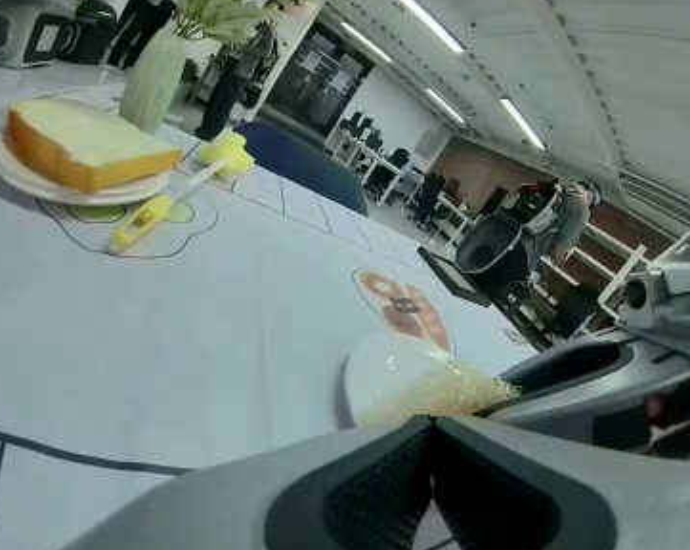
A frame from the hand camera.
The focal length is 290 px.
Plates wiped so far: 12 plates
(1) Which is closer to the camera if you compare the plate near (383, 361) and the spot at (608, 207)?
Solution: plate near (383, 361)
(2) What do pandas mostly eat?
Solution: Pandas mostly eat bamboo.
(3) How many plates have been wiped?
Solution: 12 plates have been wiped so far.
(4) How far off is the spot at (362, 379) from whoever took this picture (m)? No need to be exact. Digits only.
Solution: 0.2
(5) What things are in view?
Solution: There is bread on a plate, a yellow-handled brush, a vase with leaves, a white dish, a gripper, office chairs and desks, and a person in the background.
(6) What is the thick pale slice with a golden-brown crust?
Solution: It is a slice of bread.
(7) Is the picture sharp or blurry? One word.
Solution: Blurry
